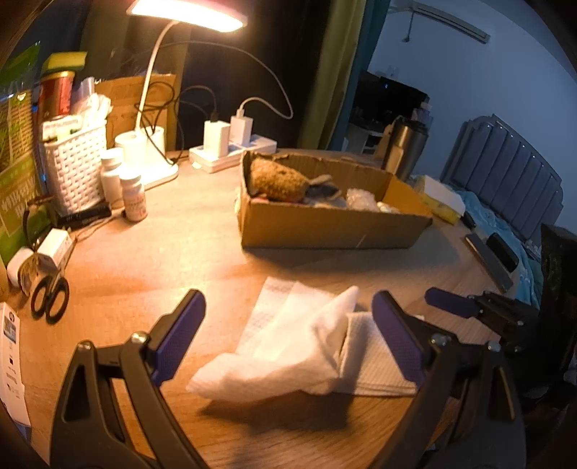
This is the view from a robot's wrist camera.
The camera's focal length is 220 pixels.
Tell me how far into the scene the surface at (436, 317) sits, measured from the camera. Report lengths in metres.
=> ~0.212 m
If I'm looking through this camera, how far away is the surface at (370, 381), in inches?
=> ~5.7 in
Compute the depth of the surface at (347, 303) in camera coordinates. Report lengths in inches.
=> ~7.5 in
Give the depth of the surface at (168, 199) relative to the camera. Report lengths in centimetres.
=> ~28.0 cm
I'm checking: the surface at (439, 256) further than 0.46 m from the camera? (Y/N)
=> N
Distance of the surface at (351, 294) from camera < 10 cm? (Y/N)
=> N
